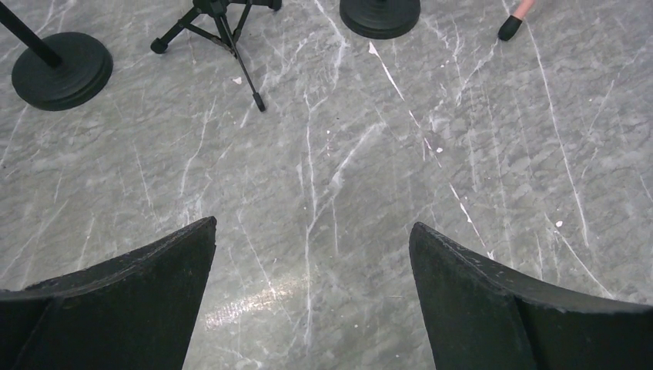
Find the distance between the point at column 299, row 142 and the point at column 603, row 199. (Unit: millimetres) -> about 334 millimetres
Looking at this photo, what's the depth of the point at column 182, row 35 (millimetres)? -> about 449 millimetres
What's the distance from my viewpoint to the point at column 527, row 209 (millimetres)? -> about 349 millimetres
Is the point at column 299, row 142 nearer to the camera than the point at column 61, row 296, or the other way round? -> the point at column 61, row 296
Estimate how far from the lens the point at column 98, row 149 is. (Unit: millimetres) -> about 384 millimetres
